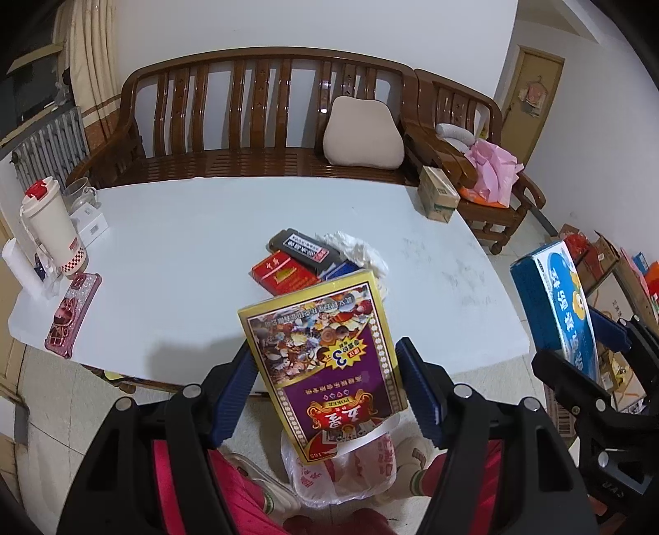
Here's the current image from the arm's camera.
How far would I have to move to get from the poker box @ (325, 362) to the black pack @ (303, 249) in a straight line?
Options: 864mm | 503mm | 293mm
293mm
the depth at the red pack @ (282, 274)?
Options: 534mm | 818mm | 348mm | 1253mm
348mm
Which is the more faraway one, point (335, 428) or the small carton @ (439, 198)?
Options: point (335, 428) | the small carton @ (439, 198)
the small carton @ (439, 198)
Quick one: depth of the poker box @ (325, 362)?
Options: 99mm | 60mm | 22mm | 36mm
99mm
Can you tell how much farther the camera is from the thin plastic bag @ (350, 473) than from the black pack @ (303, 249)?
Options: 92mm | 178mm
178mm
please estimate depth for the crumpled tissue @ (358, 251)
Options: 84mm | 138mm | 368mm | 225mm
368mm
